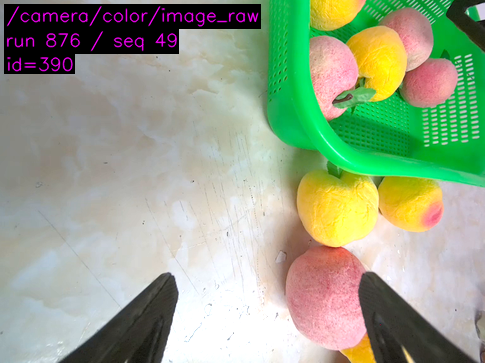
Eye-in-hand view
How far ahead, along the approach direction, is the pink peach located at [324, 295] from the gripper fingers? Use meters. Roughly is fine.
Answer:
0.04 m
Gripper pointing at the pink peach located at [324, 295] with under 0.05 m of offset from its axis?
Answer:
no
